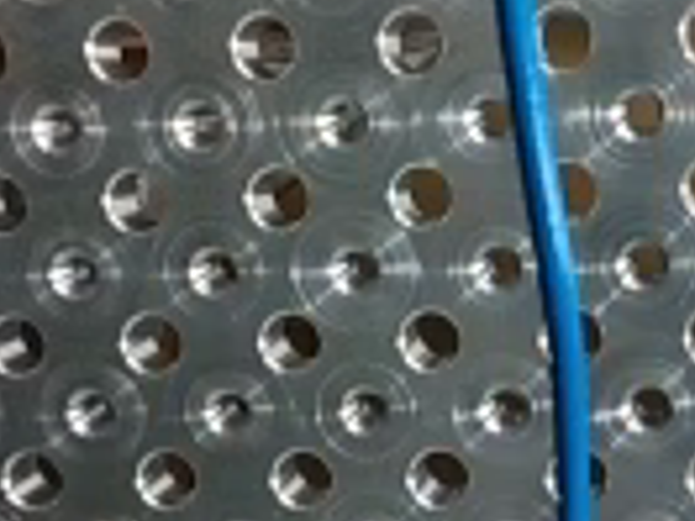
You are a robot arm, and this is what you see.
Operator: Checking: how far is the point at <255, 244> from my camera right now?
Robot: 22.6 centimeters.
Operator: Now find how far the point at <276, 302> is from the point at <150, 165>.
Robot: 2.5 centimeters.
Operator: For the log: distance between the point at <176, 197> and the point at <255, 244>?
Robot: 1.3 centimeters.
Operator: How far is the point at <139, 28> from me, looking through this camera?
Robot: 22.8 centimeters.
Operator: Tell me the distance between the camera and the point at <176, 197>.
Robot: 22.8 centimeters.
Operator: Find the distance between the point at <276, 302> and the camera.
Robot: 22.7 centimeters.
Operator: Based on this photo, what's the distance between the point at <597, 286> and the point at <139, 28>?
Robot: 7.1 centimeters.
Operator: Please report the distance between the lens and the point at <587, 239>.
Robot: 21.4 centimeters.
